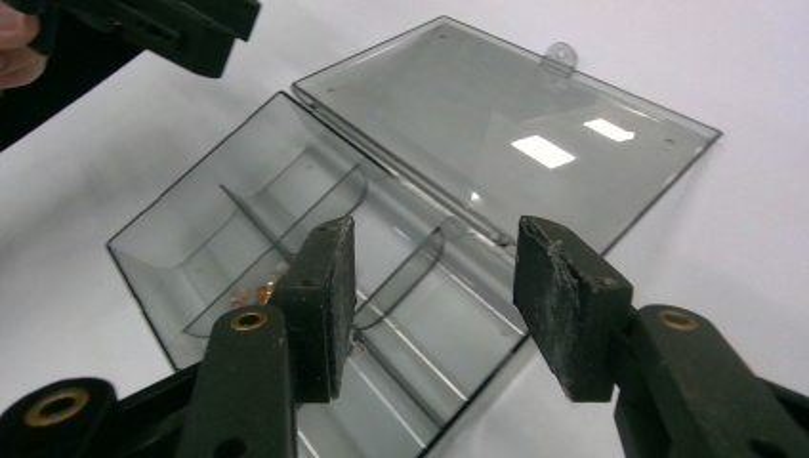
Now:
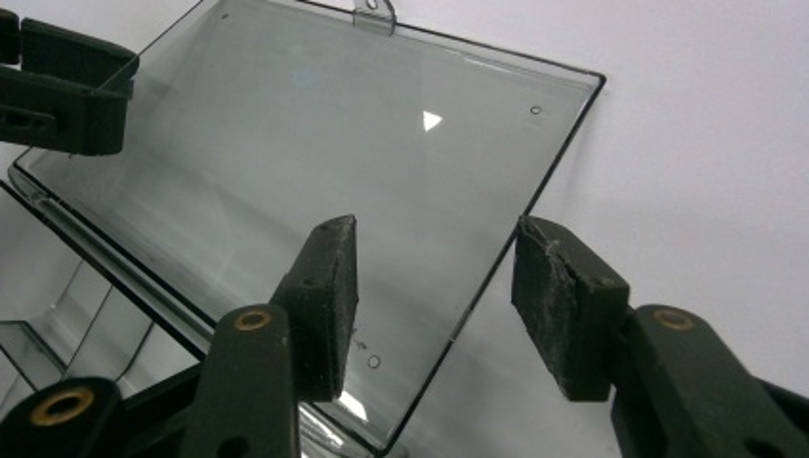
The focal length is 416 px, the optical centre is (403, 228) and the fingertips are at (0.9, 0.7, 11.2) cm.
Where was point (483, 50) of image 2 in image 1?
[635, 99]
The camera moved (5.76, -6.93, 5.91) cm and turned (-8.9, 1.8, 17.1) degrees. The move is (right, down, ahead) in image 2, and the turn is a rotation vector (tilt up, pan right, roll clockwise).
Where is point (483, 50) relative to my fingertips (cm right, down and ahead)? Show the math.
Same point in image 1: (635, 99)
Lens distortion: small
Without the rotation = (635, 99) rotated by (8.9, -1.8, -17.1) degrees = (575, -39)
Parallax in x = 575 − 483 = 92 px
Pixels from centre = 575 − 403 = 172 px
Depth = (focal length × move right − pixels from centre × move ahead) ÷ parallax = (416 × 5.76 − 172 × 5.91) ÷ 92 = (2396.16 − 1016.52) ÷ 92 = 1379.64 ÷ 92 = 15.0 cm
Right of the camera = (x − centre x) × depth ÷ focal length = (483 − 403) × 15.0 ÷ 416 = 2.9 cm
Down from the camera = (y − centre y) × depth ÷ focal length = (50 − 228) × 15.0 ÷ 416 = -6.4 cm
Offset = (right, down, depth) − fingertips = (2.9, -6.4, 15.0) − (0.9, 0.7, 11.2) = (2.0, -7.1, 3.8) cm
Between the fingers? no
